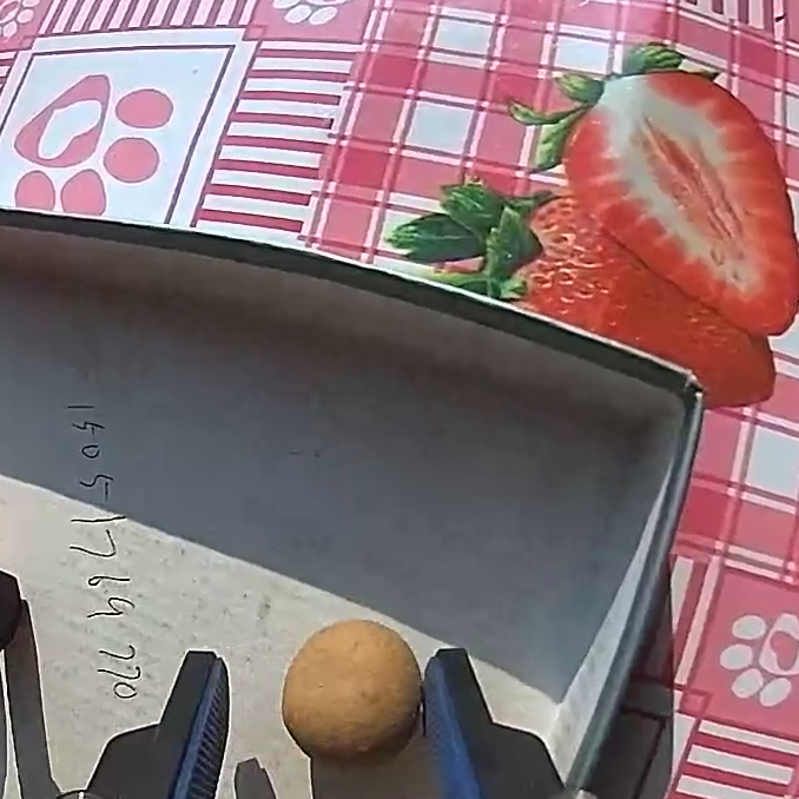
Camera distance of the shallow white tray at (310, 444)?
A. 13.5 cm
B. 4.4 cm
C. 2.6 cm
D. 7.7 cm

A

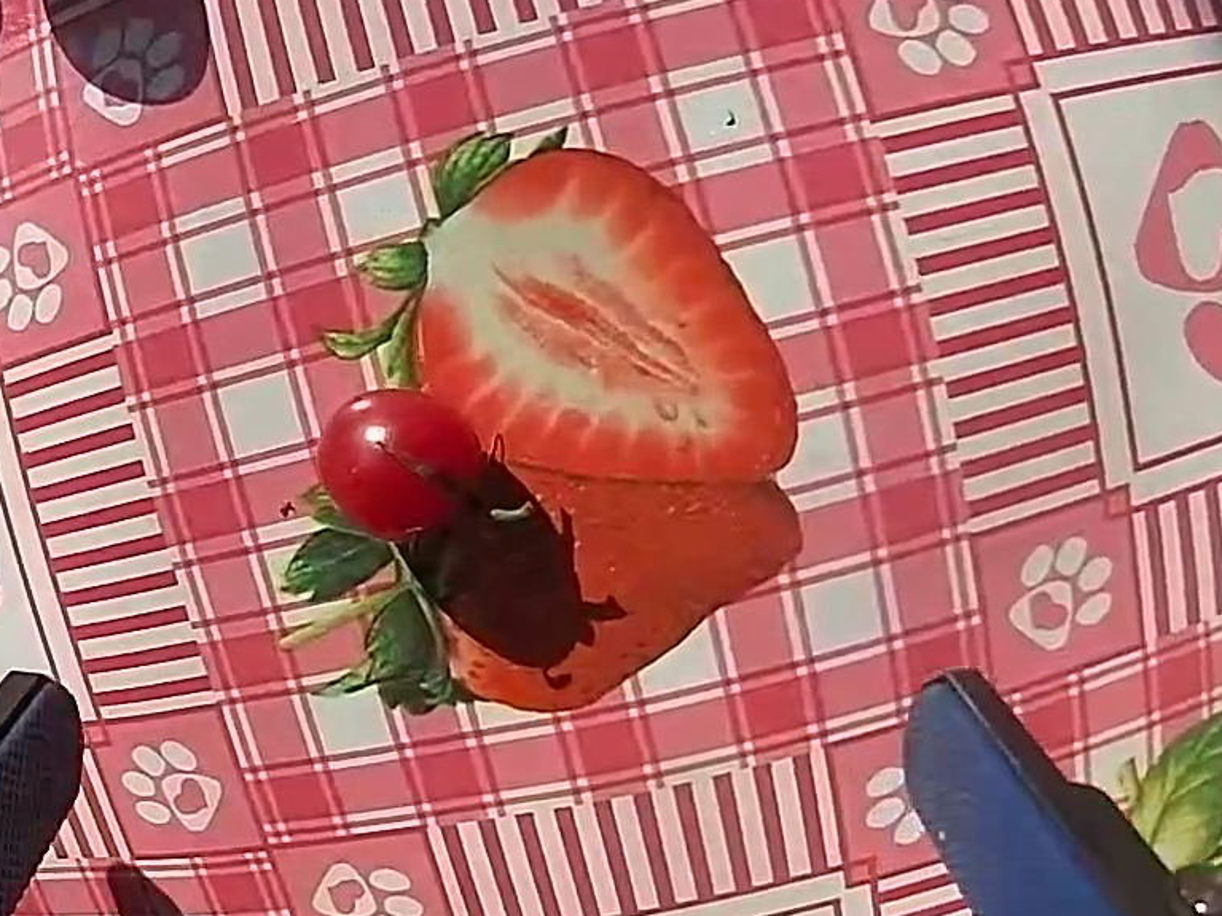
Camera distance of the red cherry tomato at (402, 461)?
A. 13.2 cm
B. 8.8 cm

A

